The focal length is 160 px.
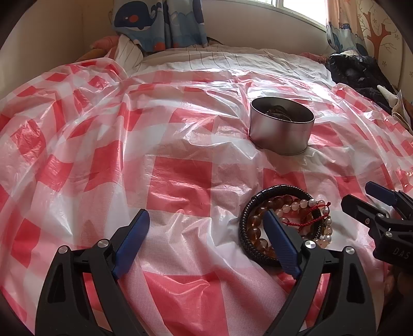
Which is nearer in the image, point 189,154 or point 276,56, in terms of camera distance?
point 189,154

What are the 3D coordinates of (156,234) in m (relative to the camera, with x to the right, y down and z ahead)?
(-0.037, 0.050, 0.110)

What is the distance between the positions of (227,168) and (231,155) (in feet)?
0.050

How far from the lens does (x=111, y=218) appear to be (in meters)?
0.104

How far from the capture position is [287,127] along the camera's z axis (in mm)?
169

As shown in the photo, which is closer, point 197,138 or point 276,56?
point 197,138

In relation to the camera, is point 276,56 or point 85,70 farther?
point 276,56

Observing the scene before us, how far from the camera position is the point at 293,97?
30.6cm

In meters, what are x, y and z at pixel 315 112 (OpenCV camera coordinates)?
(0.225, -0.114, 0.253)

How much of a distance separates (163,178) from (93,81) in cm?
41.7

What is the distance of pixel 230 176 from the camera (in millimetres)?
150

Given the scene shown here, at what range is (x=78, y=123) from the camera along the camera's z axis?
0.230m

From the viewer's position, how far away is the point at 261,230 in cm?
12.0

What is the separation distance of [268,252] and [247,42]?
1.161 meters

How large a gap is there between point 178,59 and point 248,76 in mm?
399

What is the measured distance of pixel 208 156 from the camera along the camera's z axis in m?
0.159

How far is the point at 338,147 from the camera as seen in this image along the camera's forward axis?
0.609 feet
